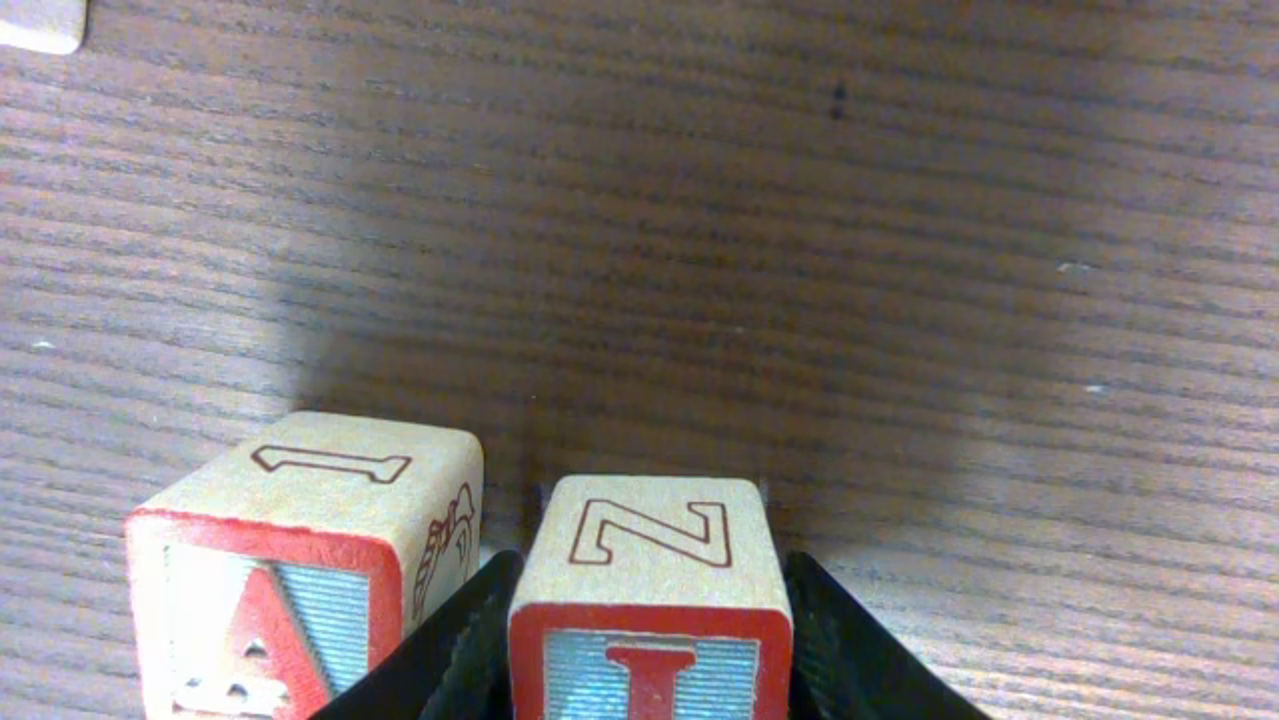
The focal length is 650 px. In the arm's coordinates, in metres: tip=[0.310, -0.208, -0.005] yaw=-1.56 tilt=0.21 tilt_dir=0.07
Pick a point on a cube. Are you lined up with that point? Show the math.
Cube: pixel (304, 549)
Spot straight below the gripper: (638, 590)
Error right in the picture ≈ -0.035 m
Error up in the picture ≈ 0.019 m
Picture right, in the arm's axes = (cos(yaw), sin(yaw)) = (cos(-1.56), sin(-1.56)) = (0.011, -1.000)
Picture up, in the arm's axes = (-sin(yaw), cos(yaw)) = (1.000, 0.011)
Move = error right × picture right + error up × picture up = -0.035 × (0.011, -1.000) + 0.019 × (1.000, 0.011) = (0.019, 0.035) m
Target = tip + move = (0.310, -0.208) + (0.019, 0.035) = (0.329, -0.173) m
Length of the move = √(0.019² + 0.035²) = 0.040 m
Lined up (within 0.02 m)? 0.040 ≥ 0.02, so no
